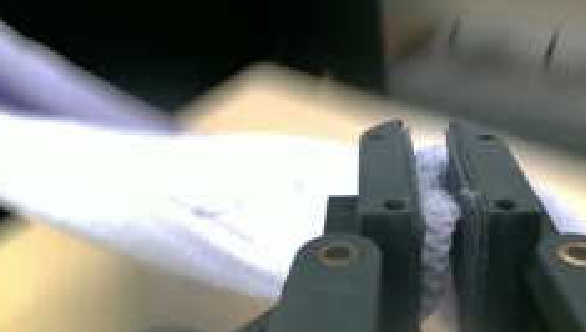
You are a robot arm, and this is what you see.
1. Estimate the camera's range to pixel (534,118). (in feet) Number only.
5.1
2. Estimate the camera's range to pixel (407,43). (in feet) Number only.
7.0
3. Estimate the camera's range to pixel (73,313). (in feet) Number only.
1.7
4. Estimate the camera's range to pixel (3,240). (in feet) Number only.
2.1
5. Estimate the camera's range to pixel (410,96). (in feet) Number only.
6.1
